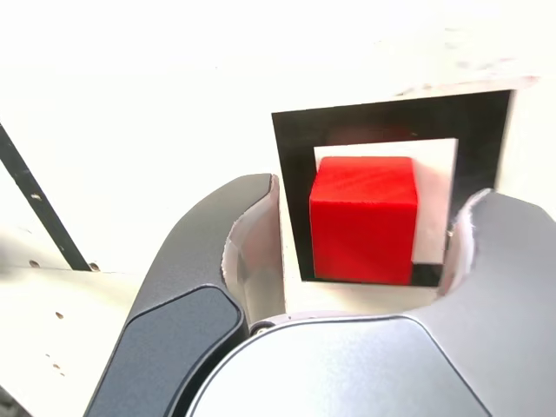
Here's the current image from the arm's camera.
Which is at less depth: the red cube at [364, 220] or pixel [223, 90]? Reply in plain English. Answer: Out of the red cube at [364, 220] and pixel [223, 90], closest to the camera is the red cube at [364, 220].
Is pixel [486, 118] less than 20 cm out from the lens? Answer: Yes.
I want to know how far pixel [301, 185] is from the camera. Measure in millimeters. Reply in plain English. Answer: The z-distance from the camera to pixel [301, 185] is 174 mm.
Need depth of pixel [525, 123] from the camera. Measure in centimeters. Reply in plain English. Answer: The camera sees pixel [525, 123] at a depth of 13.3 cm.
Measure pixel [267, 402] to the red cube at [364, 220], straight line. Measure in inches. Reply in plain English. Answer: The direct distance between pixel [267, 402] and the red cube at [364, 220] works out to 3.6 in.
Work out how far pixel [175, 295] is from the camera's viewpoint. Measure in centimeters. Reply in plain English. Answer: In camera coordinates, pixel [175, 295] has a depth of 7.2 cm.
